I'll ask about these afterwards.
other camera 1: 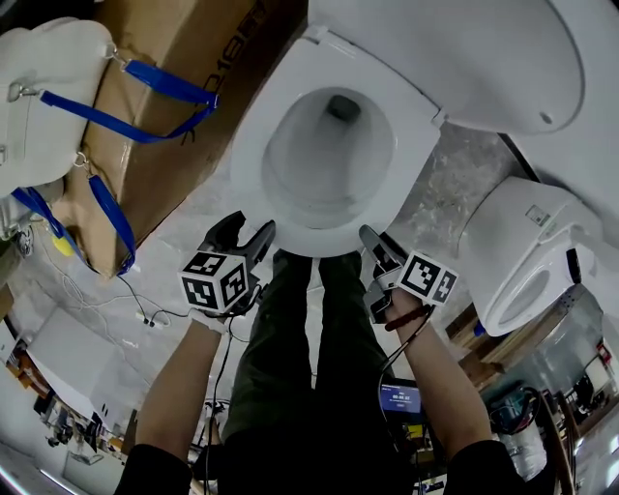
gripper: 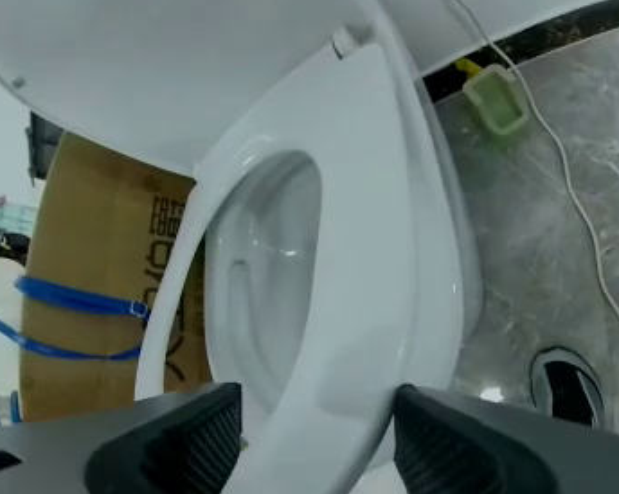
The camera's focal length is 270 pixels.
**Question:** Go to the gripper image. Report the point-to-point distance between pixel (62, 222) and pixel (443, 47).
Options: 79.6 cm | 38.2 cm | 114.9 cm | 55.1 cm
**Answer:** 79.6 cm

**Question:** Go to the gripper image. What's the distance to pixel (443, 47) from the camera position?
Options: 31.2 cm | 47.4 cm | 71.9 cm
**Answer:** 47.4 cm

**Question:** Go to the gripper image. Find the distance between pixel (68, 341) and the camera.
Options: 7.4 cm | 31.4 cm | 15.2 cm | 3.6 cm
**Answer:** 31.4 cm

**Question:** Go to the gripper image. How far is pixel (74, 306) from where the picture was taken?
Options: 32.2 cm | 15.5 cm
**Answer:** 32.2 cm

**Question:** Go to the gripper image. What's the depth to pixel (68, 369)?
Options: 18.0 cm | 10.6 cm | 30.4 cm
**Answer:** 30.4 cm

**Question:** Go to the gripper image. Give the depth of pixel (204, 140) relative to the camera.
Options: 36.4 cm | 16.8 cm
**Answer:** 36.4 cm

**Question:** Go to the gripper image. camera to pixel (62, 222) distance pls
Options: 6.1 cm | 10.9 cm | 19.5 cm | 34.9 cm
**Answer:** 34.9 cm

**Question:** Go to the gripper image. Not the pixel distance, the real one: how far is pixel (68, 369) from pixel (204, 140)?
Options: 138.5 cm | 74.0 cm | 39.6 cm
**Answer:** 39.6 cm

